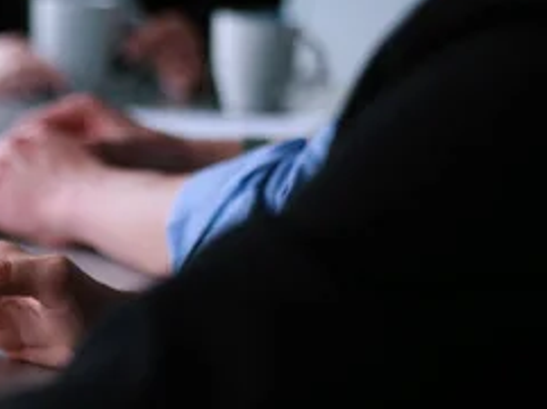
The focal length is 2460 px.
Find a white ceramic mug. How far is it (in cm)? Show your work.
Pixel: (259, 62)
Opposite edges: (212, 44), (323, 82)
Size in the image = sqrt((323 - 212)**2 + (82 - 44)**2) = 117 px
Physical size ~ 12.8 cm
Depth = focal length * physical size / size in the image = 2460 * 12.8 / 117 = 269.1 cm
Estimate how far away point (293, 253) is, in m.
1.036
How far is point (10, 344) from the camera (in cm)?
142.8
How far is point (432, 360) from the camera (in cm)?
102.2
